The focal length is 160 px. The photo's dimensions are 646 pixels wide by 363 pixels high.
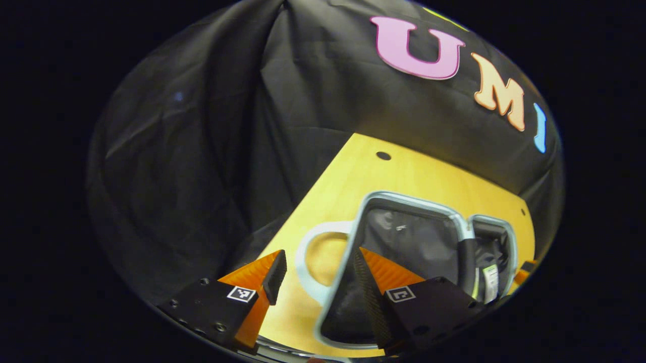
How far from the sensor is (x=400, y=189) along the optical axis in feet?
1.280

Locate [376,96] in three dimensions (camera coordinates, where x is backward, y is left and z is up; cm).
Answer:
(-46.8, -19.1, 35.4)

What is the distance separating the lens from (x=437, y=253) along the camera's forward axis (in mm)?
206

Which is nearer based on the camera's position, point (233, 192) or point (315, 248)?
point (315, 248)

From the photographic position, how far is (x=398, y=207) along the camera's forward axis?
27.2 cm

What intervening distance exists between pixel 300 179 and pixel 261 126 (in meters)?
0.370

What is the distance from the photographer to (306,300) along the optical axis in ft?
0.565

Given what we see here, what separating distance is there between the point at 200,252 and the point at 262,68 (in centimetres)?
85.3

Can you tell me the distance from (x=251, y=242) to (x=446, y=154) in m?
1.007

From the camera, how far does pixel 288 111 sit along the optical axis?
0.598 meters

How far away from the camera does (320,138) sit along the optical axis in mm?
681

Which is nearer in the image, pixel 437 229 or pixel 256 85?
pixel 437 229

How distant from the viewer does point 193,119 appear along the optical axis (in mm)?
310

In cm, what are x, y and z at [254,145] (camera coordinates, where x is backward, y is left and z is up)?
(-59.1, 27.5, 17.8)

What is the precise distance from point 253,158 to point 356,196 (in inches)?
18.33

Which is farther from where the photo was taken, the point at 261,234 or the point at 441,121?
the point at 261,234

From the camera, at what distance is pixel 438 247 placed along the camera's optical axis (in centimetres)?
21.3

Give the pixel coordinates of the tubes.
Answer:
[489, 282]
